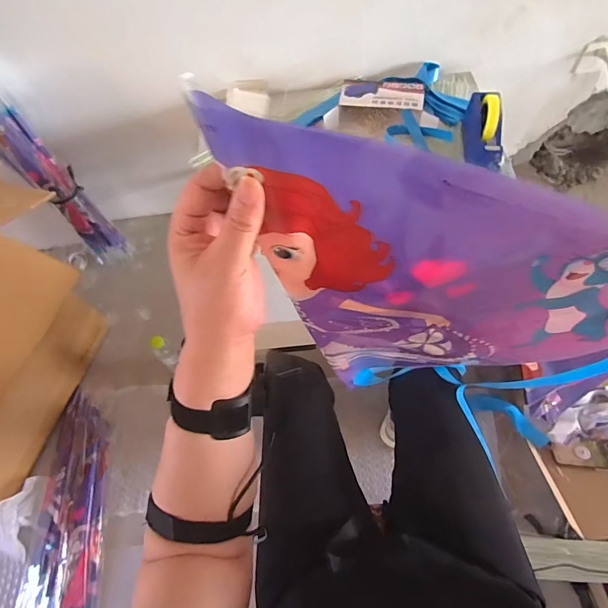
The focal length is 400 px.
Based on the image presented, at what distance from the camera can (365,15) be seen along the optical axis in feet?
3.655

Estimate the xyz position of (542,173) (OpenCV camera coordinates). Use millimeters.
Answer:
(882, -484, 1470)

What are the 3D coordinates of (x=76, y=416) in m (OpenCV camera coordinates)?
(-0.669, 0.333, 1.171)

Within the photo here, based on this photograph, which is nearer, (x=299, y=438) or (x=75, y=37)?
(x=299, y=438)

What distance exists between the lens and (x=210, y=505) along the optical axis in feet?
1.065

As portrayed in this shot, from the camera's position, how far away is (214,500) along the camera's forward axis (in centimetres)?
32.6

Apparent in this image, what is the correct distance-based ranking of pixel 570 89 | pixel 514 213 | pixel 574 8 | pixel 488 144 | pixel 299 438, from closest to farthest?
1. pixel 514 213
2. pixel 299 438
3. pixel 488 144
4. pixel 574 8
5. pixel 570 89

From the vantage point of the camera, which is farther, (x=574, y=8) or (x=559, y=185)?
(x=559, y=185)

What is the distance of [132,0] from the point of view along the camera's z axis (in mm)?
1022

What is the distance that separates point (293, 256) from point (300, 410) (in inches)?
16.69

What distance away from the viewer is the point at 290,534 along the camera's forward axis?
577mm

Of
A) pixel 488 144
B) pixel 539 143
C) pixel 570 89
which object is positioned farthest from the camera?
pixel 539 143

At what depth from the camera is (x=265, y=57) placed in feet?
3.858

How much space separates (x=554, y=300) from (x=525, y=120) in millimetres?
1213

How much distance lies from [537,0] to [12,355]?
1.533 meters

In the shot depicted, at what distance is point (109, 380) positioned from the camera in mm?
1193

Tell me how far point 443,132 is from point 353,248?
83.0cm

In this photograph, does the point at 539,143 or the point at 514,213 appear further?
the point at 539,143

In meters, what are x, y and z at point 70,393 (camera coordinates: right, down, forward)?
(-0.705, 0.272, 1.200)

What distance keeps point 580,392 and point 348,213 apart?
1.036 meters

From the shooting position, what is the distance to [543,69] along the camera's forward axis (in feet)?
3.779

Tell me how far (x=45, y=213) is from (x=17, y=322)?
660 millimetres

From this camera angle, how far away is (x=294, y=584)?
535mm
